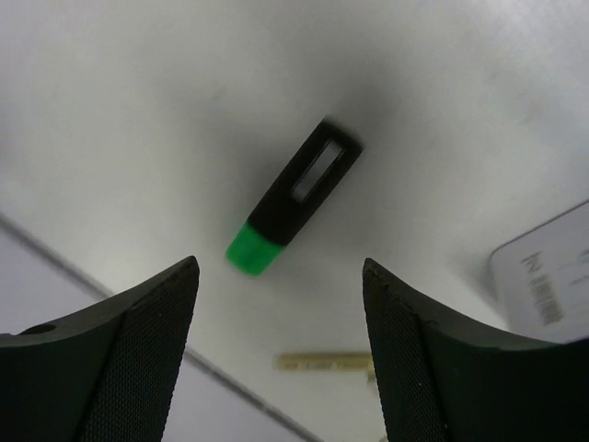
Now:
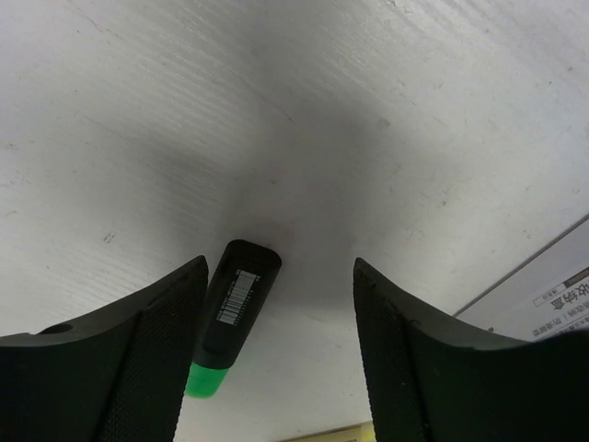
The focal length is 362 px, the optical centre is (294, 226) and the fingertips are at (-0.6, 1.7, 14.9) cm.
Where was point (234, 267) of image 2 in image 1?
[323, 140]
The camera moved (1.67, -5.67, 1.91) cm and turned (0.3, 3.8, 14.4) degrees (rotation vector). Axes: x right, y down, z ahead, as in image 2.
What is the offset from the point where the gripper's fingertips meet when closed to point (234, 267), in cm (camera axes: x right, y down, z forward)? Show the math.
In image 1: (323, 140)
Lens distortion: small
With the camera's turn undone = (323, 140) rotated by (-0.3, -3.8, -14.4) degrees = (277, 141)
Parallax in y = 141 - 267 = -126 px
Pixels from centre = 141 - 226 = -85 px
Depth = (focal length * move down - pixels from centre * move ahead) / parallax = (362 * (-5.67) - (-85) * 1.91) / (-126) = (-2052.54 - (-162.35)) / (-126) = -1890.19 / (-126) = 15.0 cm
Right of the camera = (x - centre x) * depth / focal length = (234 - 294) * 15.0 / 362 = -2.5 cm
Down from the camera = (y - centre y) * depth / focal length = (267 - 226) * 15.0 / 362 = 1.7 cm
From the fingertips = (right, down, depth) - fingertips = (-2.5, 1.7, 15.0) - (-0.6, 1.7, 14.9) = (-1.9, 0.0, 0.1) cm
Is that point where the fingertips would close? yes
